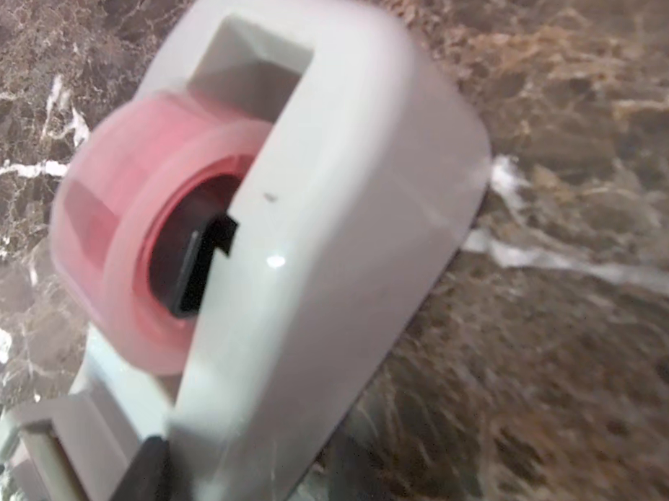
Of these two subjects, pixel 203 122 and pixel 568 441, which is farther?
pixel 568 441

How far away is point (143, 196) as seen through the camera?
0.233 feet

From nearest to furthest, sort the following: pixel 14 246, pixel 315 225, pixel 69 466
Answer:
pixel 315 225 < pixel 69 466 < pixel 14 246

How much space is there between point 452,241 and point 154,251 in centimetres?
6.0

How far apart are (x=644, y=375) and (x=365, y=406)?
1.98 inches

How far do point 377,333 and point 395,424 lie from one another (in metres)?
0.022

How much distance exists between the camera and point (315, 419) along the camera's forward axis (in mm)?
102

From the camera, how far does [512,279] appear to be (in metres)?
0.106

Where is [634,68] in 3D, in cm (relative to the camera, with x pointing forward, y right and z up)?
(10.2, 5.6, 3.3)

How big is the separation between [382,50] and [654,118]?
0.059 m

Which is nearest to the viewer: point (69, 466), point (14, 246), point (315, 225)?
point (315, 225)

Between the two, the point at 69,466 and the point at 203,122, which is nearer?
the point at 203,122

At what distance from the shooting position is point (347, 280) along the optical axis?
8.2 centimetres

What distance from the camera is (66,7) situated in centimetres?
19.3

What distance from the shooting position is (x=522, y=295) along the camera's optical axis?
0.104 meters

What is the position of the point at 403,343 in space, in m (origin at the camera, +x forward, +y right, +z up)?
(0.112, 0.013, -0.018)

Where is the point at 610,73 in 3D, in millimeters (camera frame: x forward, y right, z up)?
(104, 53, 33)

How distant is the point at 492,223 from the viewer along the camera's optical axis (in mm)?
108

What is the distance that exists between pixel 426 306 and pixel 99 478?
0.075 meters

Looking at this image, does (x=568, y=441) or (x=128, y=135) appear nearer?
(x=128, y=135)

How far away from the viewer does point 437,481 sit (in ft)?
0.348

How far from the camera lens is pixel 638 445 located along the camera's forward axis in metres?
0.095

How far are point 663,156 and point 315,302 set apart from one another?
0.227 ft
